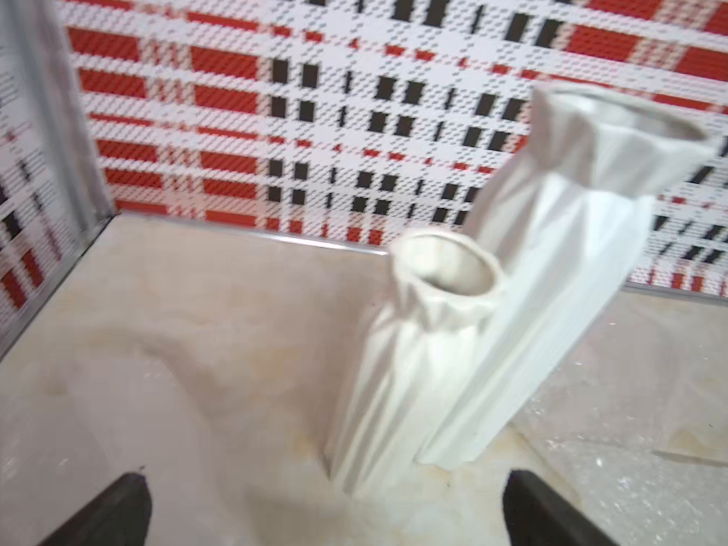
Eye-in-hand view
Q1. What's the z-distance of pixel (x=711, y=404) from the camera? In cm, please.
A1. approximately 40.1 cm

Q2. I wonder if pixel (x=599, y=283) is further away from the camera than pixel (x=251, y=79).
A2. no

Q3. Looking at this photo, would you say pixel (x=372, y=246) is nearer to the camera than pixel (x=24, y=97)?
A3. no

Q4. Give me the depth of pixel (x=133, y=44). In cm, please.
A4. approximately 33.7 cm

